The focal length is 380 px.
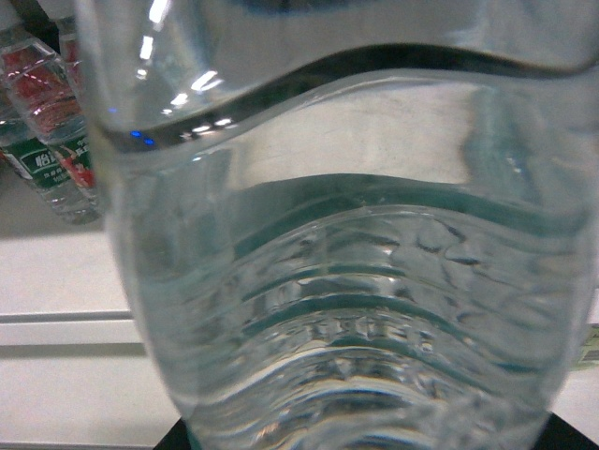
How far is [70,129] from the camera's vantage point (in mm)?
337

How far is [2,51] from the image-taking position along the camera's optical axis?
0.993ft

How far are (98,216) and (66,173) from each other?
65 mm

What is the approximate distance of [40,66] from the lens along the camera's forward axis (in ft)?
1.015

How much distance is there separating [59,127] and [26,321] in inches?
7.52

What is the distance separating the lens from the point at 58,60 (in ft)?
1.027

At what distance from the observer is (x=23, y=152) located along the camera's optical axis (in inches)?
14.61

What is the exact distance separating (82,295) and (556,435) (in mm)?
398

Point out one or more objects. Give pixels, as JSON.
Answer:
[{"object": "water bottle", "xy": [328, 263]}]

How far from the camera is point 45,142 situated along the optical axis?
13.69 inches

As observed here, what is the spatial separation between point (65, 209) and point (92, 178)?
0.282 feet

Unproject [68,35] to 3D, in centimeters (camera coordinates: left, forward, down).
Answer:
(18.1, 28.2, -15.0)

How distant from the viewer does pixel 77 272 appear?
39.0cm

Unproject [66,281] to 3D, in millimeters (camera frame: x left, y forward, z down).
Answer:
(247, 383, 51)

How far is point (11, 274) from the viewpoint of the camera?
15.99 inches
